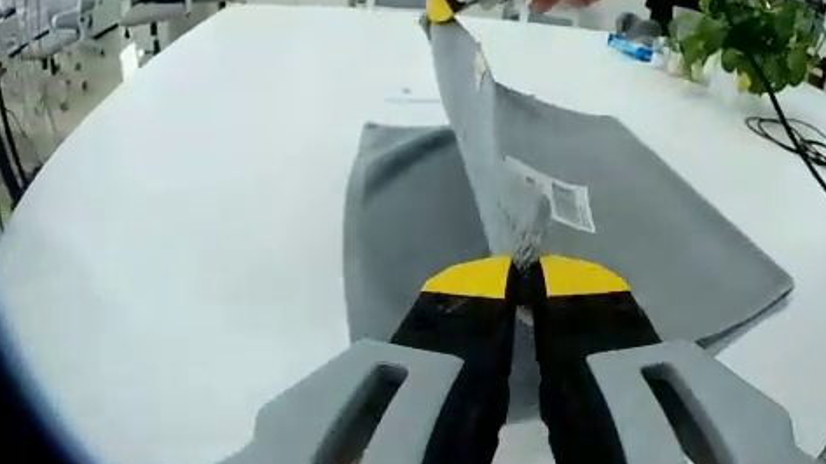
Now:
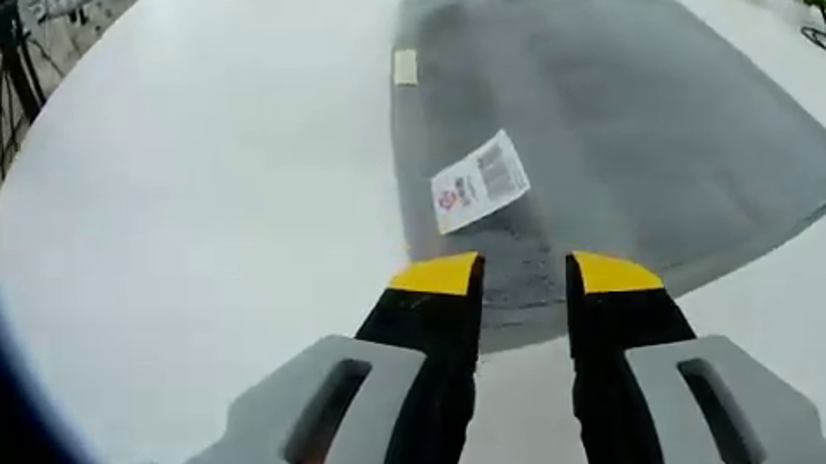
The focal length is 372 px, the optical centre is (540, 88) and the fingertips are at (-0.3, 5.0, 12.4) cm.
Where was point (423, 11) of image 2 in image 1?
[376, 156]
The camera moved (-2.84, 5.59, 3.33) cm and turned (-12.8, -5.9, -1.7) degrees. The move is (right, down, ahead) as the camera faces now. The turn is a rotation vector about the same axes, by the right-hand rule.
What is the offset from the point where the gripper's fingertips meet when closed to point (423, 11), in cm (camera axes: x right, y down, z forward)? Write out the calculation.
Same point in image 1: (376, 156)
Lens distortion: too large to triangulate
Estimated depth: about 33.7 cm
Right of the camera: about -11.2 cm
Down from the camera: about -7.4 cm
From the fingertips = (right, down, depth) - fingertips = (-11.2, -7.4, 33.7) - (-0.3, 5.0, 12.4) = (-10.9, -12.4, 21.3) cm
Between the fingers? no
